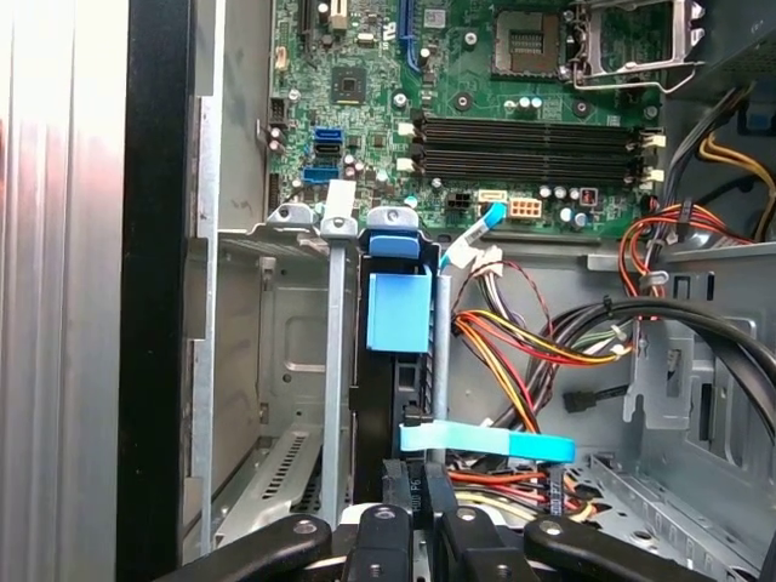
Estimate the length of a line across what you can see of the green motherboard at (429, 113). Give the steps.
Actual span ≈ 24.5 cm
Edge pixels: (271, 109), (658, 121)
Apparent span = sqrt((658 - 271)^2 + (121 - 109)^2) = 387 px
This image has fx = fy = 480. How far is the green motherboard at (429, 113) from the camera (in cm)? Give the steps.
Distance from the camera = focal length * actual span / apparent span = 480 * 24.5 / 387 = 30.4 cm
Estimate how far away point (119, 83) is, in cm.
32.1
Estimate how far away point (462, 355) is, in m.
0.320
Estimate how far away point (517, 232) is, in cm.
31.0
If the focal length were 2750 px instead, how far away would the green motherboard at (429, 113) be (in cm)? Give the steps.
Distance from the camera = focal length * actual span / apparent span = 2750 * 24.5 / 387 = 174.1 cm
